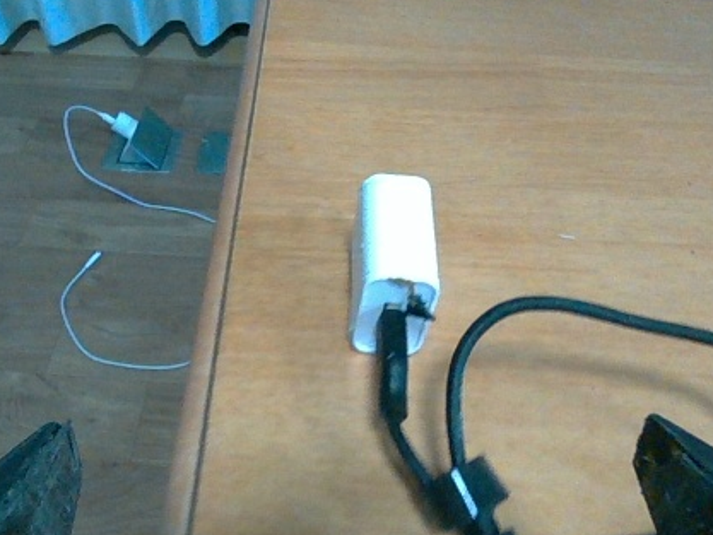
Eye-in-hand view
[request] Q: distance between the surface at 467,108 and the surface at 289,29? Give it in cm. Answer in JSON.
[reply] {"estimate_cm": 12}
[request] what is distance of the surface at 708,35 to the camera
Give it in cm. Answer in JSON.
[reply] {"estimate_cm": 43}
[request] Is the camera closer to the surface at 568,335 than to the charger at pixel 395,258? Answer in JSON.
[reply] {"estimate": false}
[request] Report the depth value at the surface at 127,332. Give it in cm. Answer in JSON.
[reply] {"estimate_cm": 87}
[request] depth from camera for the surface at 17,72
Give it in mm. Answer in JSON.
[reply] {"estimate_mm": 1291}
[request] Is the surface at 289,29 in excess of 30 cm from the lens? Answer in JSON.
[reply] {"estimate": true}
